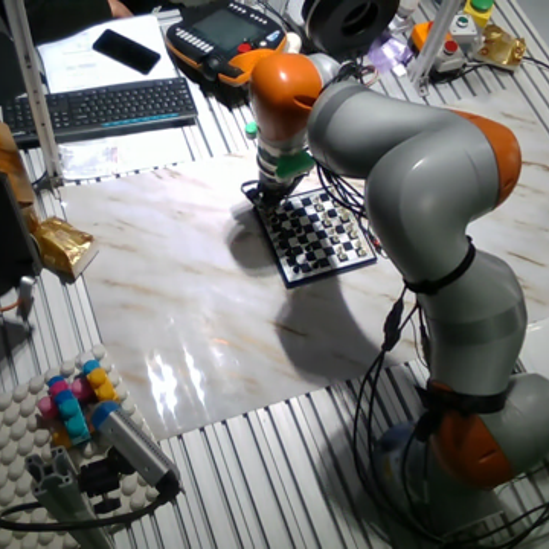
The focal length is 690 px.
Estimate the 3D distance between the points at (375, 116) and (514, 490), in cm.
55.7
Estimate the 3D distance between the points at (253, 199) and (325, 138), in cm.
42.8
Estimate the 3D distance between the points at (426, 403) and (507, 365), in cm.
12.9
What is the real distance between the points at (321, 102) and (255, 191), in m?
0.413
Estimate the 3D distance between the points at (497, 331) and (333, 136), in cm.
35.5
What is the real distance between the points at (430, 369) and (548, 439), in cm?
18.6
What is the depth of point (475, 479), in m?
0.951
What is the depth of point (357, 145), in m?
0.984
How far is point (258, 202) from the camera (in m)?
1.449
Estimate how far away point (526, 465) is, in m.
0.950
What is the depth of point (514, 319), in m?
0.913
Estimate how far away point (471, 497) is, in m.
0.967
